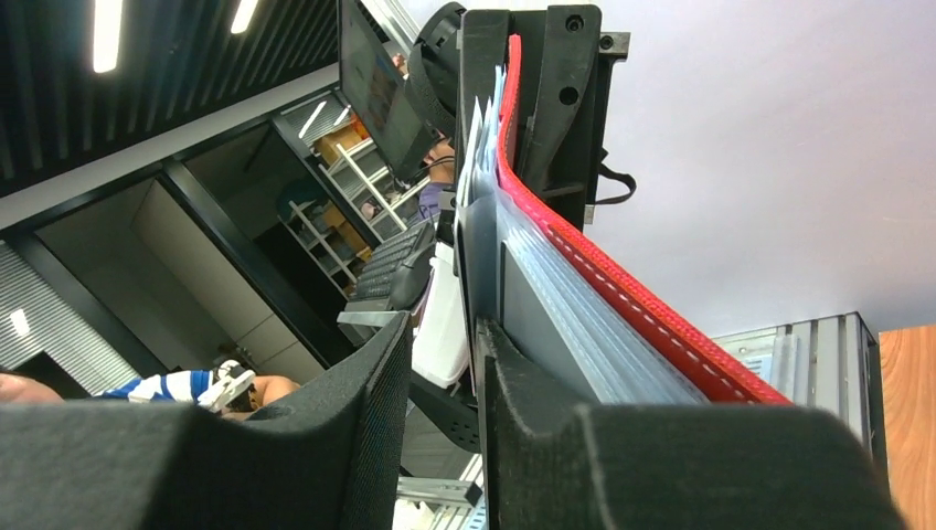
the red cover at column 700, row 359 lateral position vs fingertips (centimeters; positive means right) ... 4.8
